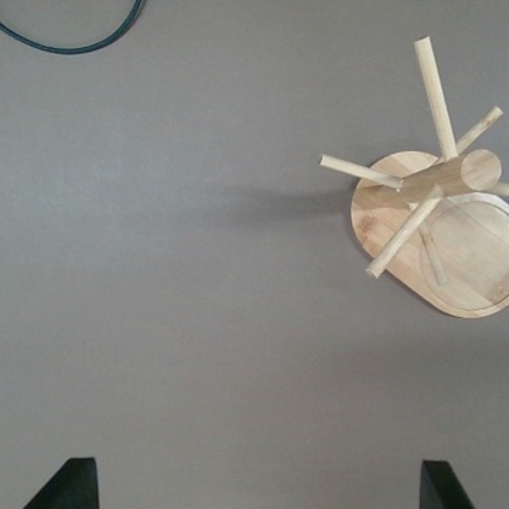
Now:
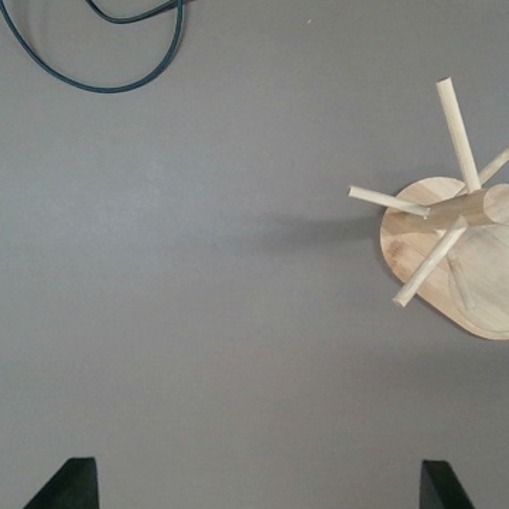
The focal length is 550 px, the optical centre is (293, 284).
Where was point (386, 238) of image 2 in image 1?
[357, 213]
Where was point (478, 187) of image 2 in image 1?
[455, 155]
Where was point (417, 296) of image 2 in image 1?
[388, 272]
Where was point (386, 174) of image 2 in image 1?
[358, 147]
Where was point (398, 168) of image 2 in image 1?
[369, 142]
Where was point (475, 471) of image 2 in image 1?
[443, 449]
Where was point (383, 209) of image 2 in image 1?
[356, 182]
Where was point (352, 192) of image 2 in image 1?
[324, 162]
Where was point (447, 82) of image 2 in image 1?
[426, 41]
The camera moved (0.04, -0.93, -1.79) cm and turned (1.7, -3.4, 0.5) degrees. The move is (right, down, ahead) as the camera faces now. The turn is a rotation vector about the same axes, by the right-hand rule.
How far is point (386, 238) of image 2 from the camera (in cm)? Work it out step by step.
Same point in image 1: (357, 213)
Lens distortion: small
Without the rotation = (357, 213) rotated by (-1.7, 3.4, -0.5) degrees = (390, 228)
Disparity in y = 228 - 238 = -10 px
Pixels from centre = 228 - 284 = -56 px
Depth = (focal length * move down - pixels from centre * move ahead) / disparity = (550 * (-0.93) - (-56) * (-1.79)) / (-10) = (-511.5 - 100.24) / (-10) = -611.74 / (-10) = 61.2 cm
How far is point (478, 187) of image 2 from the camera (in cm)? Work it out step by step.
Same point in image 1: (455, 155)
Lens distortion: small
Without the rotation = (455, 155) rotated by (-1.7, 3.4, -0.5) degrees = (489, 168)
Disparity in y = 168 - 187 = -19 px
Pixels from centre = 168 - 284 = -116 px
Depth = (focal length * move down - pixels from centre * move ahead) / disparity = (550 * (-0.93) - (-116) * (-1.79)) / (-19) = (-511.5 - 207.64) / (-19) = -719.14 / (-19) = 37.8 cm
